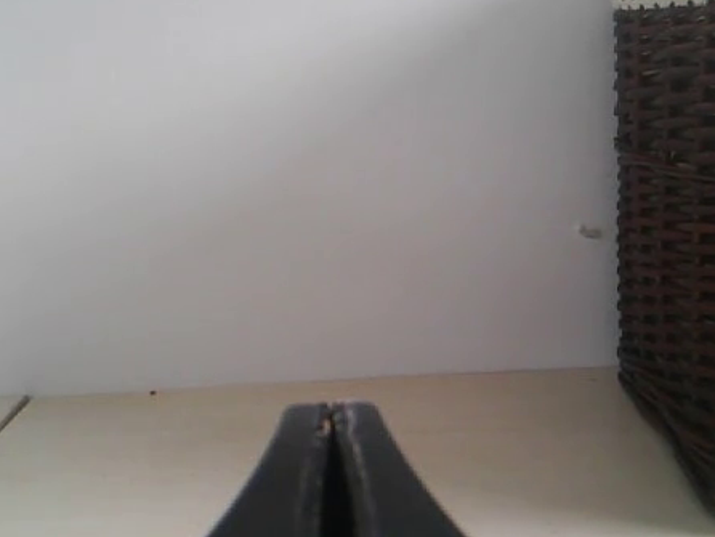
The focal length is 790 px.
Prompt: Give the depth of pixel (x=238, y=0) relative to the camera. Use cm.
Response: Pixel (x=238, y=0) lies at roughly 59 centimetres from the camera.

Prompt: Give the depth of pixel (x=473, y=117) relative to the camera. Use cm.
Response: Pixel (x=473, y=117) lies at roughly 62 centimetres from the camera.

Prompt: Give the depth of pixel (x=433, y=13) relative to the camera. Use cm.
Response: Pixel (x=433, y=13) lies at roughly 59 centimetres from the camera.

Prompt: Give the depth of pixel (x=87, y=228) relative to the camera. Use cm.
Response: Pixel (x=87, y=228) lies at roughly 65 centimetres from the camera.

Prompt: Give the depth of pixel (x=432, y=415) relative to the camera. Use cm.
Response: Pixel (x=432, y=415) lies at roughly 62 centimetres from the camera.

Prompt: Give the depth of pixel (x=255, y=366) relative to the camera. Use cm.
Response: Pixel (x=255, y=366) lies at roughly 68 centimetres from the camera.

